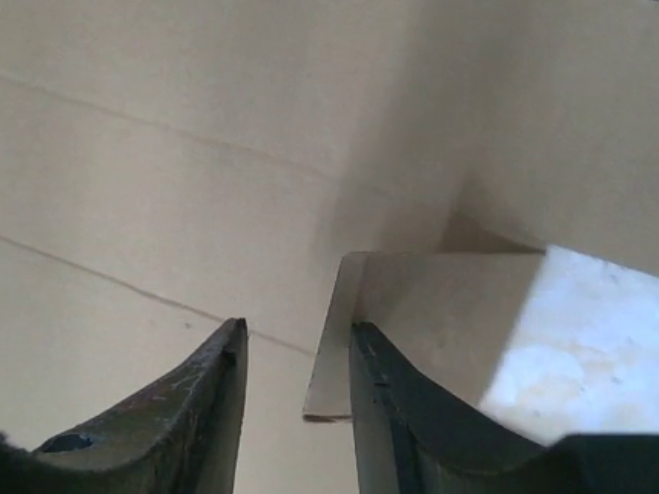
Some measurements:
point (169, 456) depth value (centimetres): 6.8
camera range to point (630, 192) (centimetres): 15.0
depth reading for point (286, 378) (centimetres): 20.7
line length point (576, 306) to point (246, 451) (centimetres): 13.3
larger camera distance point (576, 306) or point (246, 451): point (246, 451)
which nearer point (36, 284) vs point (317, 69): point (317, 69)
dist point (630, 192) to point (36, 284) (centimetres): 20.4
